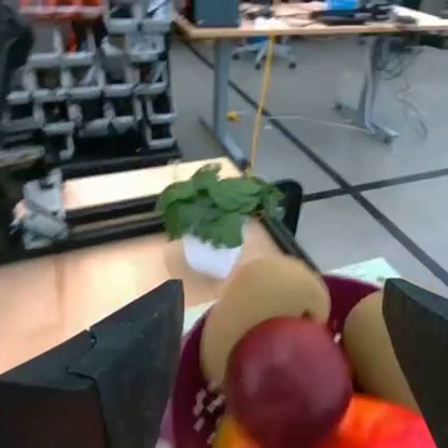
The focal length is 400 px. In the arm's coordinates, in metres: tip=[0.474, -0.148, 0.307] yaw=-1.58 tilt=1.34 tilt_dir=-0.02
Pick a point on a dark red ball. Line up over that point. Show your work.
Dark red ball: at (286, 365)
Going straight down, the gripper lands at: (268, 391)
Error right in the picture ~ 0.006 m
Error up in the picture ~ 0.007 m
Picture right, in the arm's axes = (cos(yaw), sin(yaw)) = (cos(-1.58), sin(-1.58)) = (-0.009, -1.000)
Picture up, in the arm's axes = (-sin(yaw), cos(yaw)) = (1.000, -0.009)
Move = error right * picture right + error up * picture up = 0.006 * (-0.009, -1.000) + 0.007 * (1.000, -0.009) = (0.007, -0.006) m
Goal = tip + move = (0.474, -0.148) + (0.007, -0.006) = (0.481, -0.154) m
Length of the move = sqrt(0.007**2 + (-0.006)**2) = 0.009 m
Already lined up (within 0.02 m)? 0.009 < 0.02, so yes
